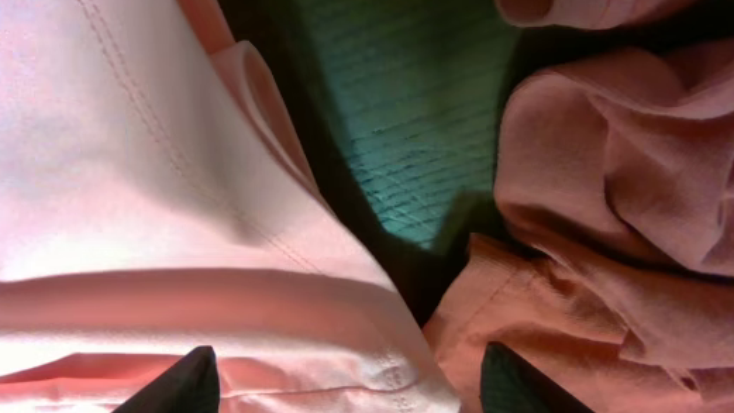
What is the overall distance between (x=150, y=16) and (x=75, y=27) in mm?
14

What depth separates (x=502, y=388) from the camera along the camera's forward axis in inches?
3.28

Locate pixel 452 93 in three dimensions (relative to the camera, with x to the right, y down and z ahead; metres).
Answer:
(0.021, -0.027, 0.113)

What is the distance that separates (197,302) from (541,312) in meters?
0.098

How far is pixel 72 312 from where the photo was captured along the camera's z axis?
11.1cm

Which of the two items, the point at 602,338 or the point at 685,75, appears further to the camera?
the point at 602,338

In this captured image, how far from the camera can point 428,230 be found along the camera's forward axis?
0.437 ft

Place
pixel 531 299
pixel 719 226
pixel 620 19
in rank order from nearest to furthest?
pixel 620 19, pixel 719 226, pixel 531 299

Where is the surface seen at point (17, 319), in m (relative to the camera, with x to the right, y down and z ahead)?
(-0.088, 0.028, 0.109)

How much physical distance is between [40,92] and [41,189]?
2.3 cm

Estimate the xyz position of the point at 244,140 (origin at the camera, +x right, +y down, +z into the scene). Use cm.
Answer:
(-2.5, -1.4, 9.3)

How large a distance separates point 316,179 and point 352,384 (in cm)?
5.7

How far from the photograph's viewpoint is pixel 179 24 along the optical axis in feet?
0.267

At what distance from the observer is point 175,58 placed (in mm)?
84

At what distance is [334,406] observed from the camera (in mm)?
129

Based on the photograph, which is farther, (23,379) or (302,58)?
(23,379)

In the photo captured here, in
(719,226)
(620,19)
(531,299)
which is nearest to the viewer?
(620,19)

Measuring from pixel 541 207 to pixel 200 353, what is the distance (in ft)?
0.301

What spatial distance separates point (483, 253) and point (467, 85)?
4.6cm

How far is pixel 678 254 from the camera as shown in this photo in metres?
0.120

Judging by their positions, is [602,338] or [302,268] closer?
[302,268]

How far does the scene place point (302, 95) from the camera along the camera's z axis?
0.110 m

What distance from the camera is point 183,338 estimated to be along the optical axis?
114mm
